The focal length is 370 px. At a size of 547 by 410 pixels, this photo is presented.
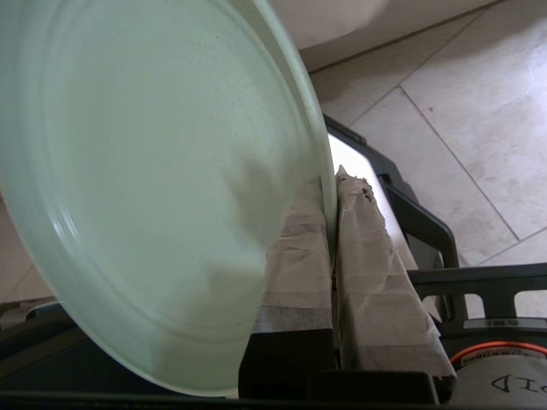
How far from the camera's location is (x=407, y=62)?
0.627m

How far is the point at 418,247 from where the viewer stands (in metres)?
0.471

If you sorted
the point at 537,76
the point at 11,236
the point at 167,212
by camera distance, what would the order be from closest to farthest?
1. the point at 167,212
2. the point at 537,76
3. the point at 11,236

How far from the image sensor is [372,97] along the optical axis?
0.667 metres

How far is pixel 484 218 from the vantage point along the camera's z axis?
2.007 ft

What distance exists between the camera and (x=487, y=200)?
0.603m

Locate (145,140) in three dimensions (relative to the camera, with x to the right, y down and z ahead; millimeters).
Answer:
(-64, -32, 188)

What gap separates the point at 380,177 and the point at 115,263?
340 millimetres

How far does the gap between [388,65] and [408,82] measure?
4.8cm

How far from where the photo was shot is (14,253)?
1.312 metres

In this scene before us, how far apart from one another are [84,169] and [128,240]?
4.4 cm

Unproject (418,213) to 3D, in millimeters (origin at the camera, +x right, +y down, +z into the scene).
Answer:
(181, 11, 443)

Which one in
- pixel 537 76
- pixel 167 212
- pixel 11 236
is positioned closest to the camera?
pixel 167 212

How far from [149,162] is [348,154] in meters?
0.311

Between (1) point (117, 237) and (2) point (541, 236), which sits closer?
(1) point (117, 237)

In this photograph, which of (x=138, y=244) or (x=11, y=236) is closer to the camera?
(x=138, y=244)

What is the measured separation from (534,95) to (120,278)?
630mm

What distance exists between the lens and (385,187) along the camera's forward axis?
45.3 cm

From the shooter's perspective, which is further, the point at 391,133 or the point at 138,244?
the point at 391,133

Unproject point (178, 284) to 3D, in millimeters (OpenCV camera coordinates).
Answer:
(-52, 44, 205)

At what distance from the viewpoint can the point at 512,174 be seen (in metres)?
0.577

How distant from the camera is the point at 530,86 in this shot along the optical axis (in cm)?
54.0

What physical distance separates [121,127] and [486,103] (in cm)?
59.1
